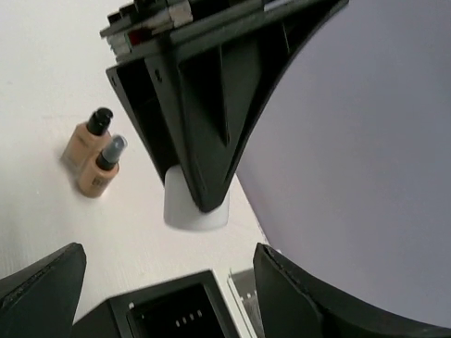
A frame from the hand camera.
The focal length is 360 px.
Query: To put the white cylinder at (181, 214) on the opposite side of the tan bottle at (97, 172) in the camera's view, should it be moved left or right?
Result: left
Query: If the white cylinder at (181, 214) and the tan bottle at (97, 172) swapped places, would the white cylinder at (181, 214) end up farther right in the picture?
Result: no
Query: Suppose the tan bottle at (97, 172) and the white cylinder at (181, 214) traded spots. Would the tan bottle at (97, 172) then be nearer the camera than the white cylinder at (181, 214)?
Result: yes
